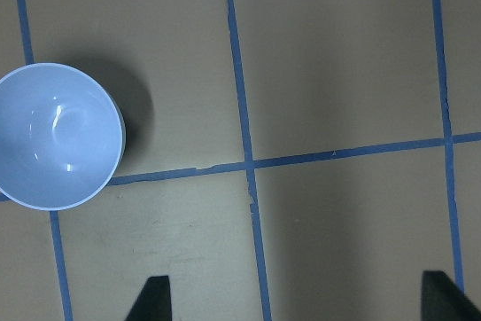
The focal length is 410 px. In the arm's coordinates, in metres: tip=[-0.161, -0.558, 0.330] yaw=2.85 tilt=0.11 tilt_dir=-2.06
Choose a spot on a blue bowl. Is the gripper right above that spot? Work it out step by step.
Blue bowl: at (51, 138)
Where the gripper would land: (268, 181)
Offset right in the image ≈ -0.251 m
Offset up in the image ≈ 0.057 m
Image right, in the arm's axes = (cos(yaw), sin(yaw)) = (cos(2.85), sin(2.85)) = (-0.958, 0.287)
Image up, in the arm's axes = (-sin(yaw), cos(yaw)) = (-0.287, -0.958)
Move = offset right × image right + offset up × image up = -0.251 × (-0.958, 0.287) + 0.057 × (-0.287, -0.958) = (0.224, -0.127) m
New position = tip + move = (-0.161, -0.558) + (0.224, -0.127) = (0.063, -0.685) m
Length of the move = √(0.224² + (-0.127)²) = 0.257 m
Lined up (within 0.02 m)? 0.257 ≥ 0.02, so no
